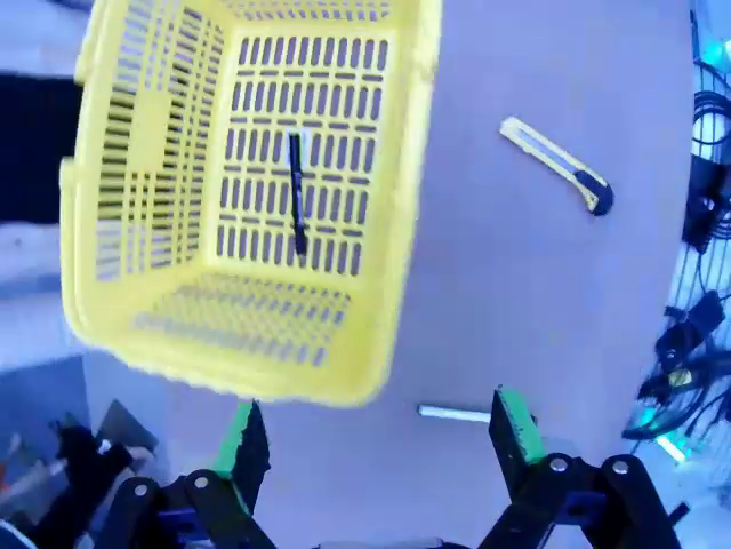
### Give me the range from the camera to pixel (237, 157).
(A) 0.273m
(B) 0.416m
B

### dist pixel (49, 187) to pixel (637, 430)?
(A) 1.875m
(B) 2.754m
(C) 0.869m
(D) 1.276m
C

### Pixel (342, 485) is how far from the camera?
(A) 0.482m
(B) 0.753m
A

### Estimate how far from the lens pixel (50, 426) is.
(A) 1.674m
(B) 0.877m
A

